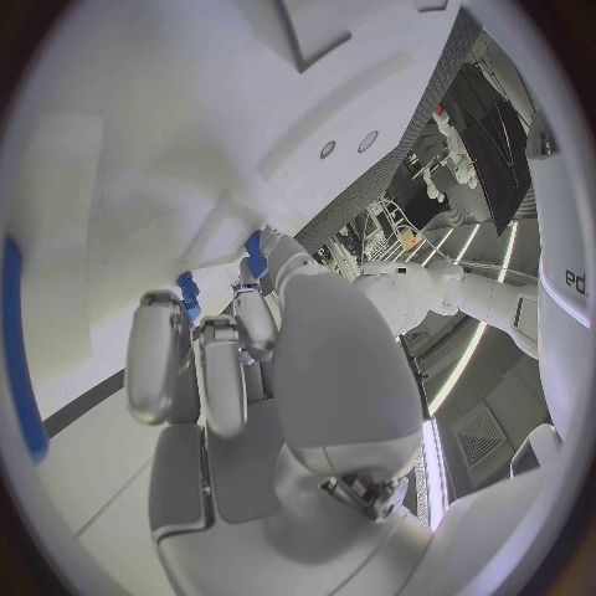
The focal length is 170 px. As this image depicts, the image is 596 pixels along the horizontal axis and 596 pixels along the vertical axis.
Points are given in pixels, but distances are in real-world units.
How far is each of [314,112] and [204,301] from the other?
0.657 feet

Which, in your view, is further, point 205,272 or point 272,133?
point 205,272

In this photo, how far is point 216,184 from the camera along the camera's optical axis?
0.072m

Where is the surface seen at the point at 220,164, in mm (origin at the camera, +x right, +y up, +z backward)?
(-34, 50, -64)

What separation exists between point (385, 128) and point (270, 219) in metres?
0.127

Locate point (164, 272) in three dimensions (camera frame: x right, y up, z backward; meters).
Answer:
(-0.086, 0.014, -0.092)

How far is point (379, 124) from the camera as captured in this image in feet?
0.312

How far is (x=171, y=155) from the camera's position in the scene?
0.142 feet

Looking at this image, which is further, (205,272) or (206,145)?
(205,272)

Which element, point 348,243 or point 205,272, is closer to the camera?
point 205,272

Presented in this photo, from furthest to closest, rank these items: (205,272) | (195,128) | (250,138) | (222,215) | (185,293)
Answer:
(205,272)
(185,293)
(222,215)
(250,138)
(195,128)

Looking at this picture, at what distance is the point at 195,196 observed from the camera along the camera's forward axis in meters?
0.068

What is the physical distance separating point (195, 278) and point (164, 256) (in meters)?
0.054

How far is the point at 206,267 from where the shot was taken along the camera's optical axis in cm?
13.3

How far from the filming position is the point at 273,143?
0.241ft

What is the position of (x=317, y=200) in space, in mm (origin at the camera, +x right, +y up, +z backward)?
(26, 86, -171)

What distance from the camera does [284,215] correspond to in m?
0.149

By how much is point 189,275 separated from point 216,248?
2.8 centimetres

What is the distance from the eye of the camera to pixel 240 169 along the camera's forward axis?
7.5 centimetres

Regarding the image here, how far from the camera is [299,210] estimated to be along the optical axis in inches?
6.41

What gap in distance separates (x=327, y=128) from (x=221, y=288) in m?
0.191

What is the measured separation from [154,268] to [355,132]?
150mm

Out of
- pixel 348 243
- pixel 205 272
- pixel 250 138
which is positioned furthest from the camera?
pixel 348 243
